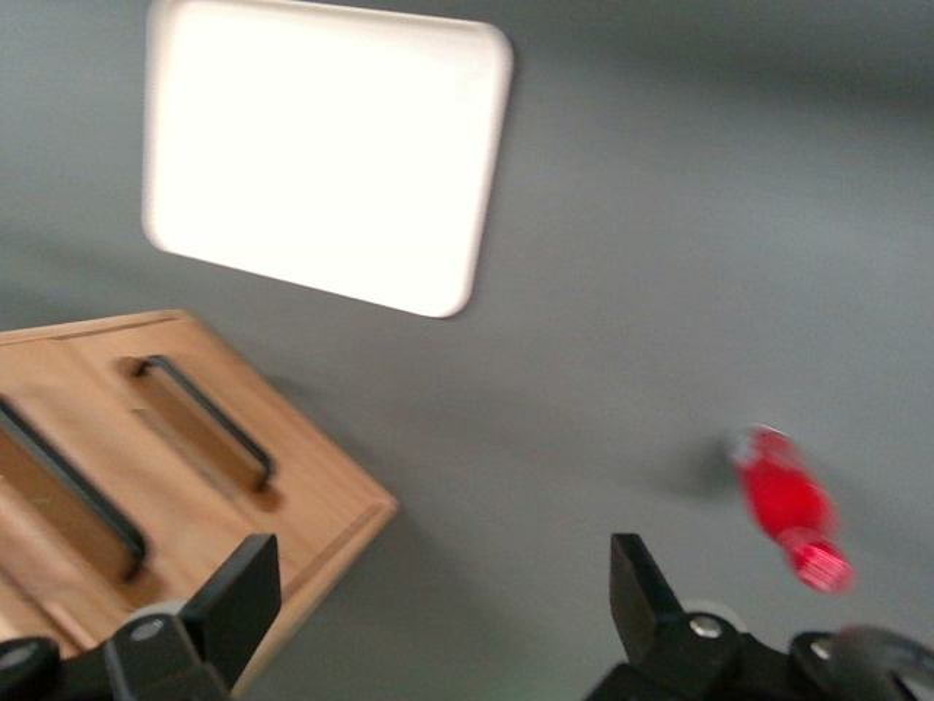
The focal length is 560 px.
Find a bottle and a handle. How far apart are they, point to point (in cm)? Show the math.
Bottle: at (793, 510), depth ≈ 38.3 cm
Handle: at (15, 424), depth ≈ 37.4 cm
Offset across the image ≈ 53.0 cm
Depth offset = 38.3 - 37.4 = 0.9 cm
Total distance = sqrt(offset across the image^2 + depth offset^2) = sqrt(53.0^2 + 0.9^2) = 53.0 cm
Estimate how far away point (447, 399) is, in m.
0.588
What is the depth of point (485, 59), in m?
0.505
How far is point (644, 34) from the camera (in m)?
0.468
